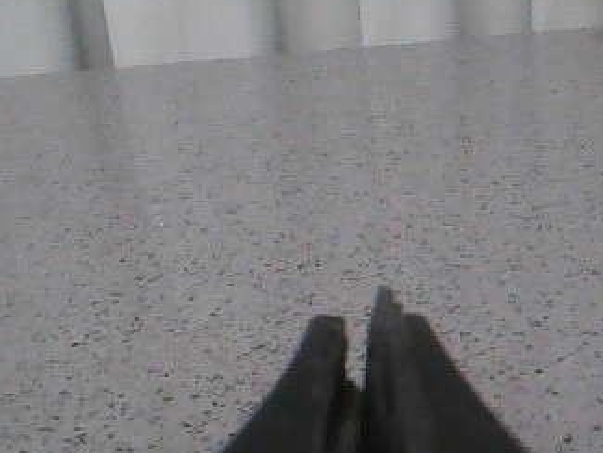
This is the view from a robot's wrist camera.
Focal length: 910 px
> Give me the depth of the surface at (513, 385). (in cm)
about 27.6 centimetres
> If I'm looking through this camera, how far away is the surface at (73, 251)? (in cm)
about 41.3 centimetres
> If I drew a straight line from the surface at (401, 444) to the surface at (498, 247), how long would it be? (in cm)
about 28.3 centimetres
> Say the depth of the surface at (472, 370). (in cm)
about 28.6 centimetres
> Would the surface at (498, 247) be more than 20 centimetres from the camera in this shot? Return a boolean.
true
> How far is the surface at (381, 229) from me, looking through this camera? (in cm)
about 39.2 centimetres
